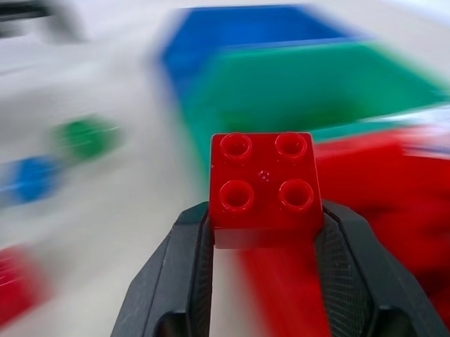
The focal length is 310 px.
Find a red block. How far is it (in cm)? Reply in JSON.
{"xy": [265, 190], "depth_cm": 8.9}
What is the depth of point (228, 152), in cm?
9.5
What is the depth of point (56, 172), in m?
0.241
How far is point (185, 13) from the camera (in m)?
0.298
